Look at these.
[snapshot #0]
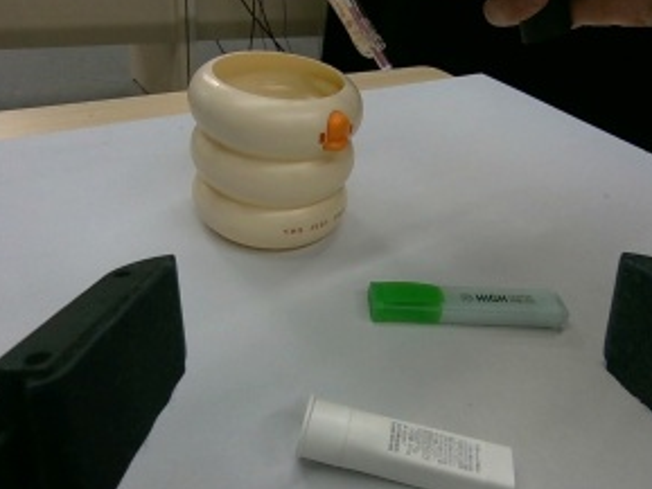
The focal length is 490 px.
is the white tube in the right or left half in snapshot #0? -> Right.
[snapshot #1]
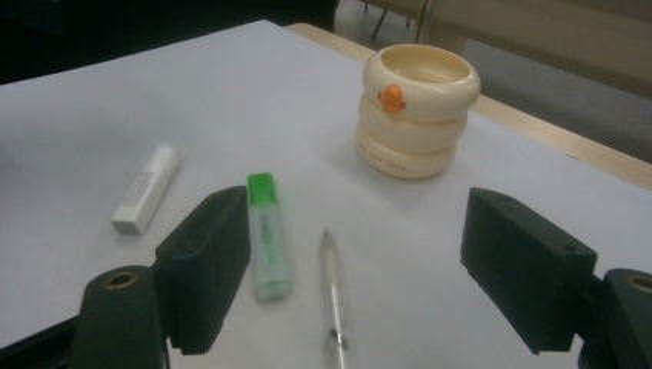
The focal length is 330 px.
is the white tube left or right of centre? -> Left.
